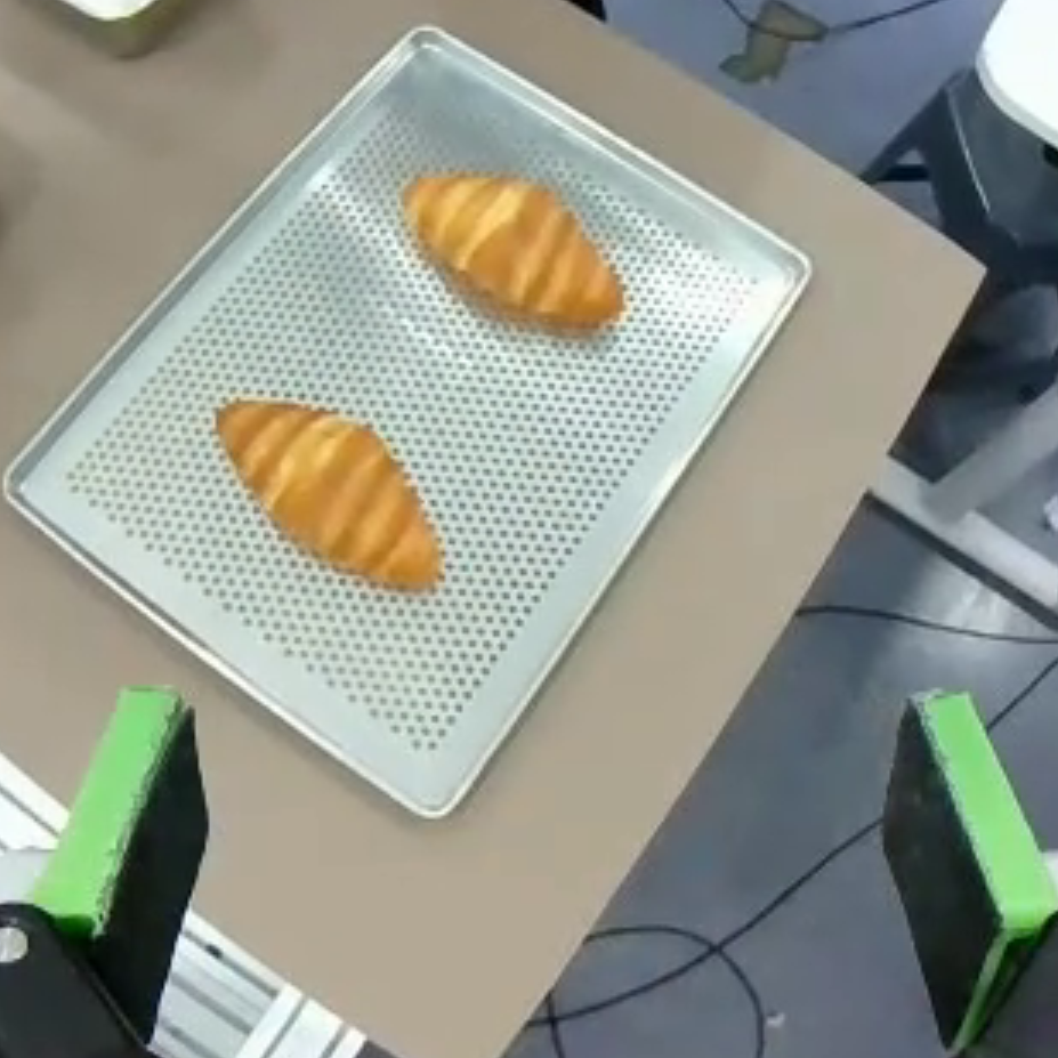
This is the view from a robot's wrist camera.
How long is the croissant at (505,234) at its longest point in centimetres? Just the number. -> 12.6
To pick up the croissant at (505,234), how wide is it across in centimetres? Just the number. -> 7.1
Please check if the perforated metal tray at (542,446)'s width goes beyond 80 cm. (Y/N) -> N
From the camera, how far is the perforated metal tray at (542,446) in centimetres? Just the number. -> 70.3
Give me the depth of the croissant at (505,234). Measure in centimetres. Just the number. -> 70.0
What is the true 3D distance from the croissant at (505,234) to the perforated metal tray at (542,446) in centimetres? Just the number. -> 12.2
